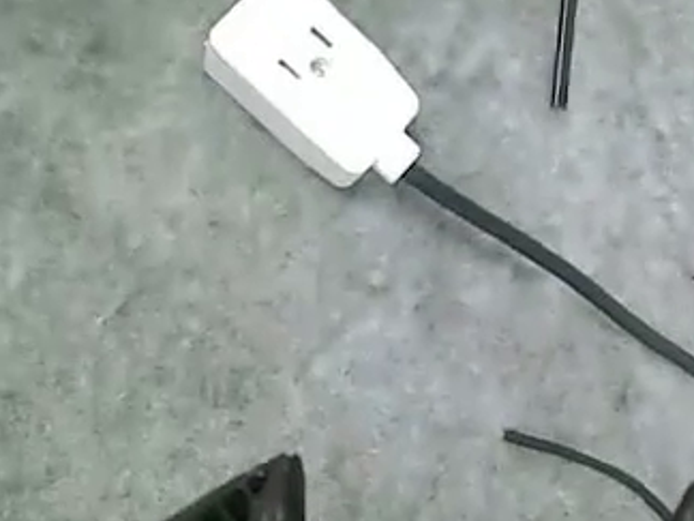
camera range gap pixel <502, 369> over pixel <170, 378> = 0.037m
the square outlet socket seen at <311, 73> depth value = 0.241m
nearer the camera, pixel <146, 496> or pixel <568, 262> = pixel <146, 496>
